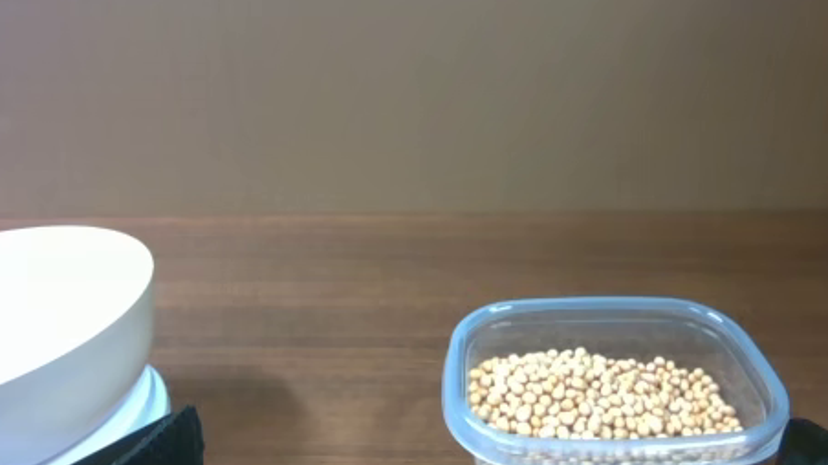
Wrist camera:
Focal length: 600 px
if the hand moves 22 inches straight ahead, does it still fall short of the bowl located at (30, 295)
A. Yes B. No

B.

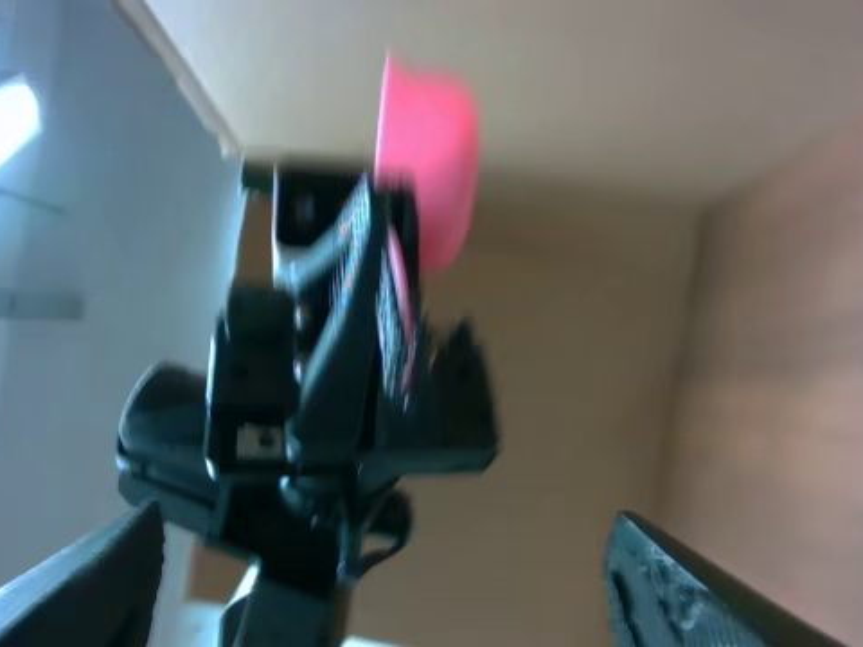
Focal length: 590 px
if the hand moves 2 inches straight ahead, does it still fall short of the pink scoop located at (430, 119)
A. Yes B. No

A.

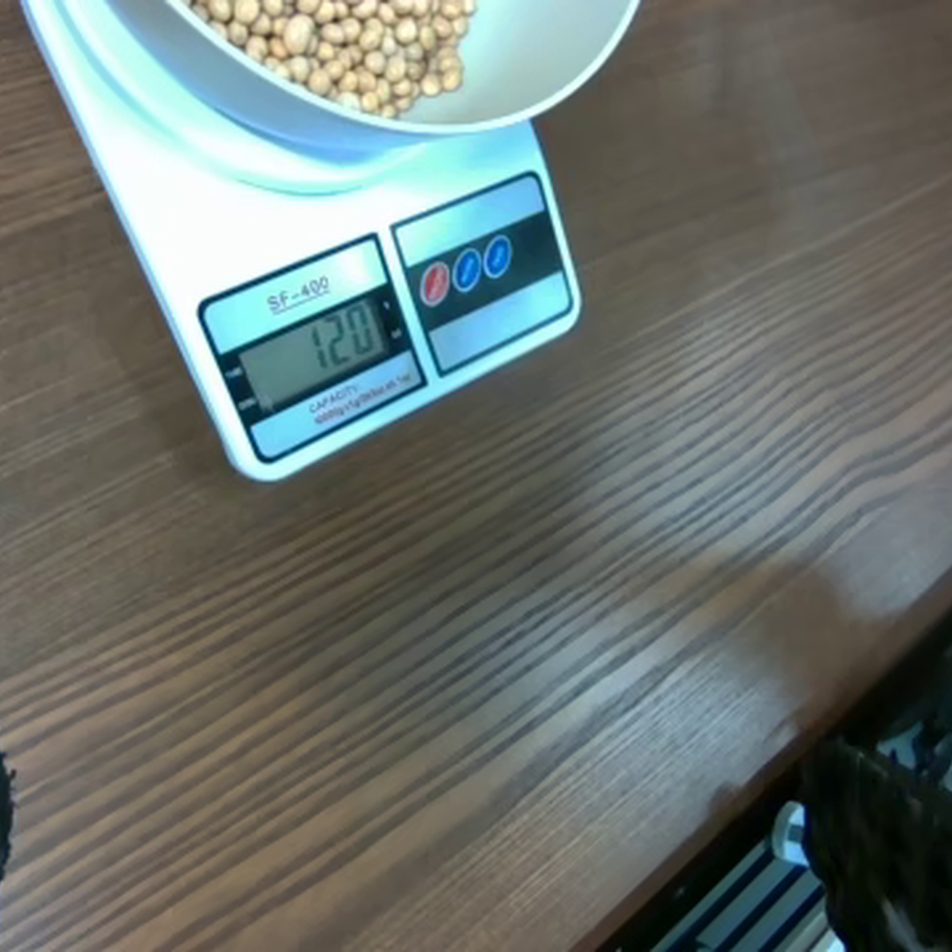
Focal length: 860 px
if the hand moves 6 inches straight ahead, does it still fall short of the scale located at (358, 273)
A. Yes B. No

A.

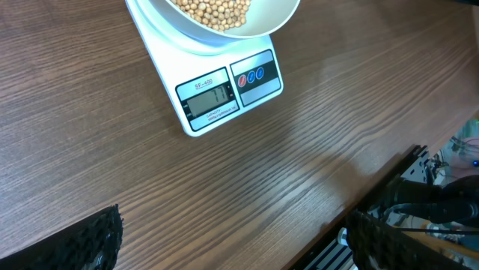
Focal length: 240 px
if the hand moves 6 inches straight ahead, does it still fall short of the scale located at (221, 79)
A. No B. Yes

B.

